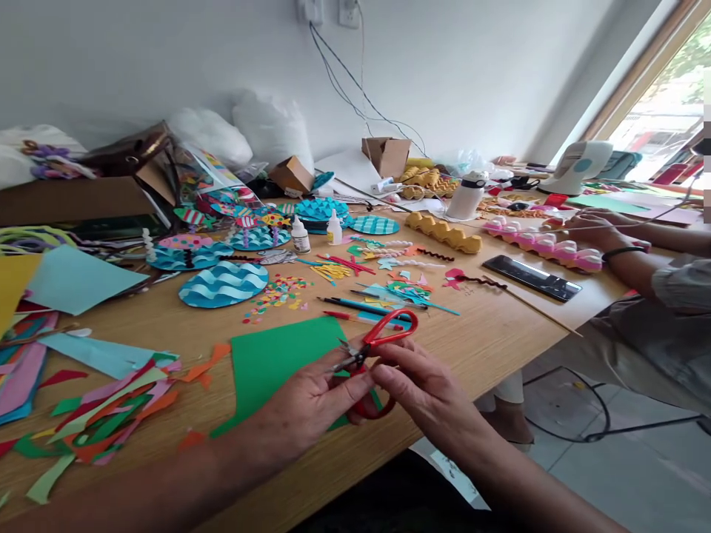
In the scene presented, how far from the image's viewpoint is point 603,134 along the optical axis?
1.740 m

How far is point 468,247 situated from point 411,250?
13.0 cm

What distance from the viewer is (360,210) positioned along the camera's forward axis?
762mm

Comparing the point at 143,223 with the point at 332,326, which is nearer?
the point at 332,326

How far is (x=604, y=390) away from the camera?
0.926 meters

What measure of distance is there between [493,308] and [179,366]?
46.8 cm

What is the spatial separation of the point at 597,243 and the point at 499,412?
0.741 m

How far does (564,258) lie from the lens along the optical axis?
1.664 ft

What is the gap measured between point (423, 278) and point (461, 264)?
0.116 meters

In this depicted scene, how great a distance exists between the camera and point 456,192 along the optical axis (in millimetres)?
710

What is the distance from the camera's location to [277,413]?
6.05 inches

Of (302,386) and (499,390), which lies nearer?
(302,386)

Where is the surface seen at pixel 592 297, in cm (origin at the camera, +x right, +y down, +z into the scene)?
(44.2, 7.6, 42.0)

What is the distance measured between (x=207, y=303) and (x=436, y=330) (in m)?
0.362

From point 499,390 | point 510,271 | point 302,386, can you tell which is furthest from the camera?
point 499,390

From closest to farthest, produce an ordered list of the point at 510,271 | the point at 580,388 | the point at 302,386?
1. the point at 302,386
2. the point at 510,271
3. the point at 580,388

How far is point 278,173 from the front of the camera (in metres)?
0.827

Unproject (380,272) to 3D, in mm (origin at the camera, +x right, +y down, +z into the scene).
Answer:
(51, 15, 468)

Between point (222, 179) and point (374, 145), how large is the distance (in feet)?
2.329

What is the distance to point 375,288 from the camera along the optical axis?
422 mm

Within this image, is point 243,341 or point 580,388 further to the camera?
point 580,388

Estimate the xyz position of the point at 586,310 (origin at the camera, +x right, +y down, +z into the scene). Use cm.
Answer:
(40.4, 10.0, 39.3)

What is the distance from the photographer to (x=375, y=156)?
3.345 ft
